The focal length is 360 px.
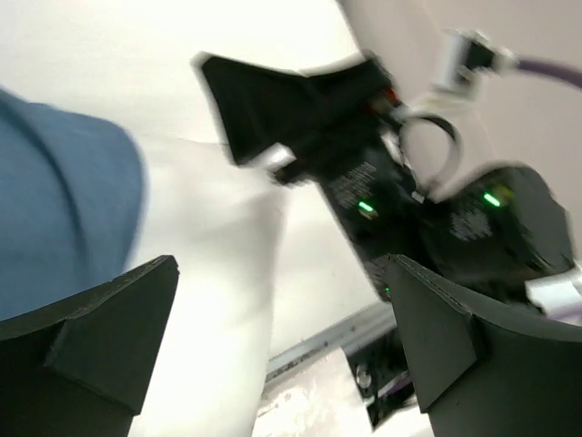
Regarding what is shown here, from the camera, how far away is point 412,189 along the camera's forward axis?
9.34 inches

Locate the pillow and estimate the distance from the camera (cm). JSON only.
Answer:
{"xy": [210, 272], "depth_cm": 28.3}

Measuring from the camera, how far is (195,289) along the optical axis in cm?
27.4

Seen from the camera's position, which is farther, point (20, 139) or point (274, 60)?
point (274, 60)

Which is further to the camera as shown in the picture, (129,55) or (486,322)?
(129,55)

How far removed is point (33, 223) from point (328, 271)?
1.447 ft

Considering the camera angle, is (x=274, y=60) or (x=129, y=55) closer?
(x=129, y=55)

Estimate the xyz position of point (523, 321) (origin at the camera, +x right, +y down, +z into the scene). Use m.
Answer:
(0.050, 0.021, 0.077)

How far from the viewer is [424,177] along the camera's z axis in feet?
2.712

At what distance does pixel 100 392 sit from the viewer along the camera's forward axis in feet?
0.308

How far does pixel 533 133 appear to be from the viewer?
634 millimetres

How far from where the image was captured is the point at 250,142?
223mm

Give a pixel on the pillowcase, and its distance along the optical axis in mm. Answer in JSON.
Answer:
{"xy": [64, 208], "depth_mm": 208}

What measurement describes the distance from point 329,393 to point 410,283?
45.1 cm

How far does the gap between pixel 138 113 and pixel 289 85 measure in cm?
35.7

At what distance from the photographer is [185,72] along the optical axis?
1.792ft

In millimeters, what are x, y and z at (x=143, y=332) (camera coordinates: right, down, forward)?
(-51, 37, 120)

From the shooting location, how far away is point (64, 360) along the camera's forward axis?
7.9 centimetres

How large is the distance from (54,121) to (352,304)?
18.95 inches
